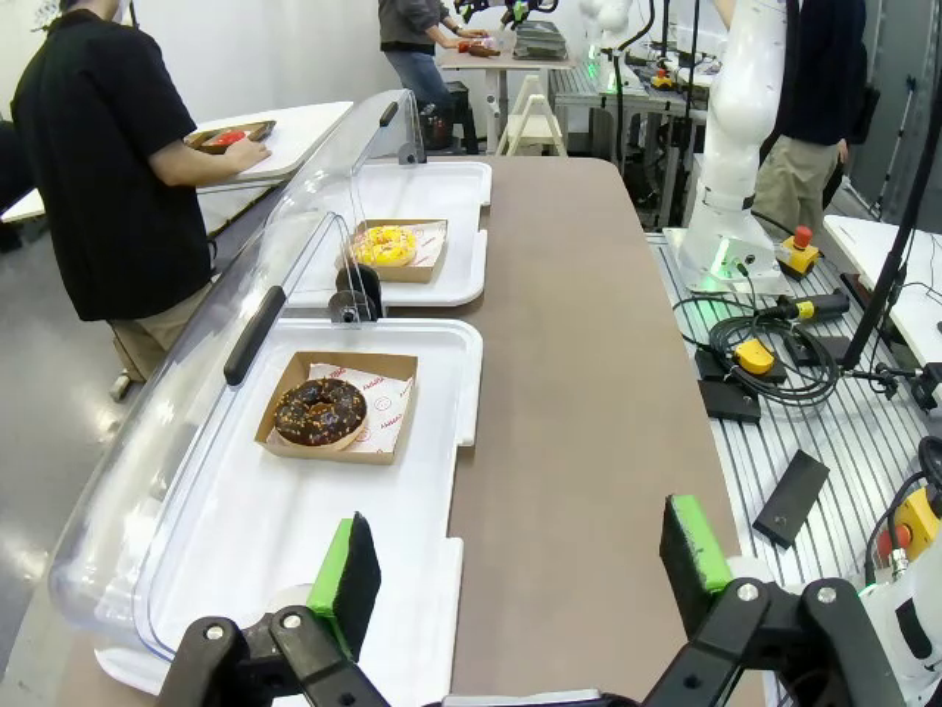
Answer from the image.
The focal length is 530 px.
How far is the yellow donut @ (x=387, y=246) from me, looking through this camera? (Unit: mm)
729
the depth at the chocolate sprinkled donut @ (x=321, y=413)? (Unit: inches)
19.9
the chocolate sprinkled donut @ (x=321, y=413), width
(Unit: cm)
9.0
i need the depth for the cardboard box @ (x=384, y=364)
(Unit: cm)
56.3
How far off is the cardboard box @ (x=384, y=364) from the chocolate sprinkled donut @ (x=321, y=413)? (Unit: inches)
3.6
